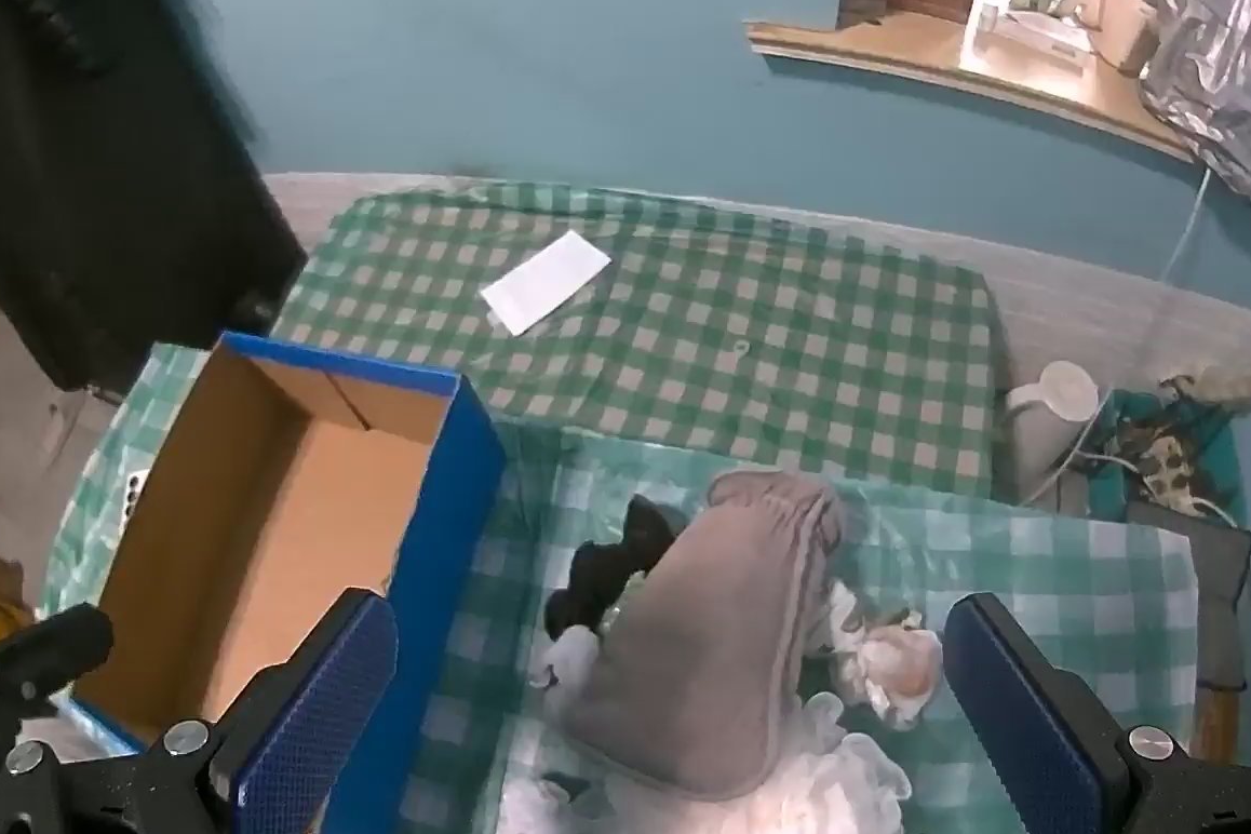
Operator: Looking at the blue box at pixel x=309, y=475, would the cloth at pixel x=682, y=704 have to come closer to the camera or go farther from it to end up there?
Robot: farther
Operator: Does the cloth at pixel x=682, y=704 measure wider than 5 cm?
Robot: yes
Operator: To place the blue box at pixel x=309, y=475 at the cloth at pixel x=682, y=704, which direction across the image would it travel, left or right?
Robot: right
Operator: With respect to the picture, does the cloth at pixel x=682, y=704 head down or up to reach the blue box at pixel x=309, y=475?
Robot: up
